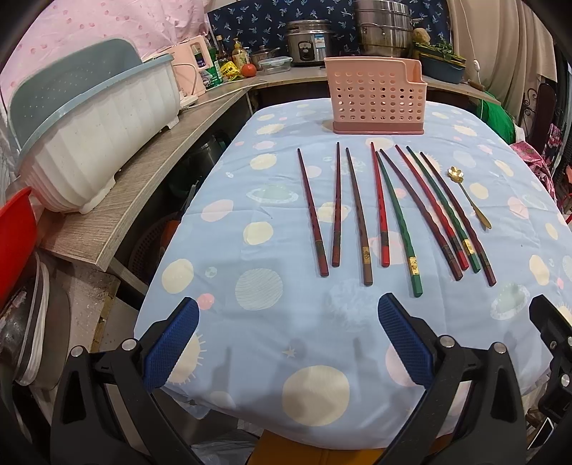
Say which is nearer to the lens: point [348, 280] or point [280, 417].
Point [280, 417] sits closer.
Tell me the distance from the viewpoint to point [172, 190].
I'd estimate 26.0 in.
Would you say point [419, 256] is behind point [354, 386], depth-wise, from the camera's view?
yes
